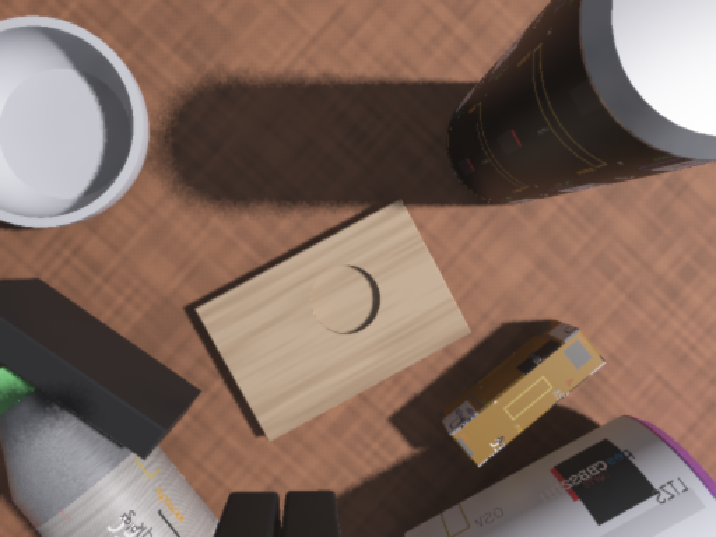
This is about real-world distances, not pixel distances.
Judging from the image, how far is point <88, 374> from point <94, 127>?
4.1 inches
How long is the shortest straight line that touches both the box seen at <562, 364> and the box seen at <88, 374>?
4.1 inches
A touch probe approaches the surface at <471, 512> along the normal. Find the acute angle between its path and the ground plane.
1 degree
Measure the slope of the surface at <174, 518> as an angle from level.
59 degrees
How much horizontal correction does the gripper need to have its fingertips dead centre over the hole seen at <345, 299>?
1.1 inches
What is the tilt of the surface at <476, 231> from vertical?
90 degrees
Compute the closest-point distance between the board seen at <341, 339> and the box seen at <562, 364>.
0.8 inches
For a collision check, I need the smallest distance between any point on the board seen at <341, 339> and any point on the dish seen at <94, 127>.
2.1 inches
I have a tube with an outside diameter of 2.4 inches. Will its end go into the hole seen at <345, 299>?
no
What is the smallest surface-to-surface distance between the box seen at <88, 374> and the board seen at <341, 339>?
0.7 inches
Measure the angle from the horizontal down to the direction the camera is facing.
86 degrees
